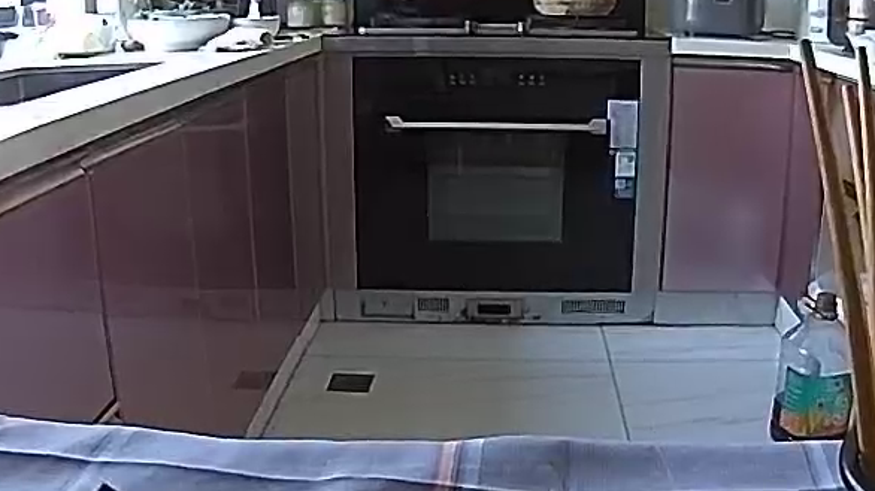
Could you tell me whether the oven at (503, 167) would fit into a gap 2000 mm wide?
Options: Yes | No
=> Yes
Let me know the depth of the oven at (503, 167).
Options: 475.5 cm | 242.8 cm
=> 242.8 cm
